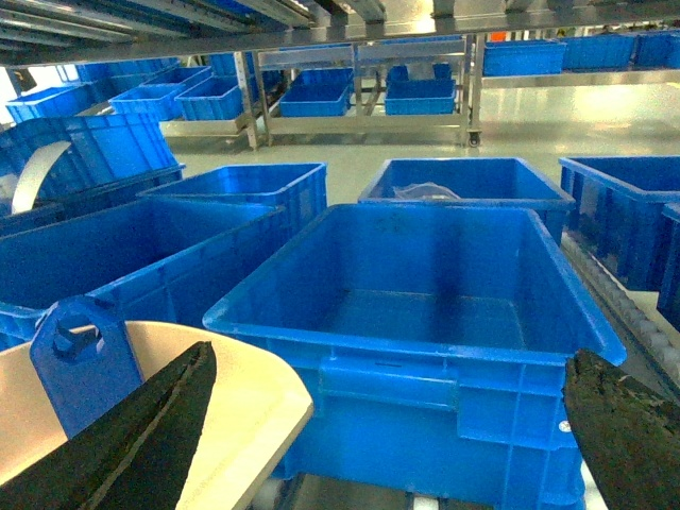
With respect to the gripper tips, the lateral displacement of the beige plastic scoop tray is 0.067m to the left.
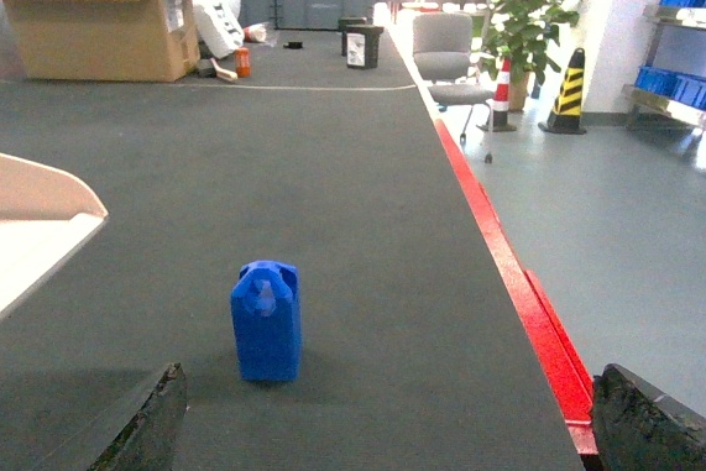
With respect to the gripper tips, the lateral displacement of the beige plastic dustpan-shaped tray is 0.244m to the left.
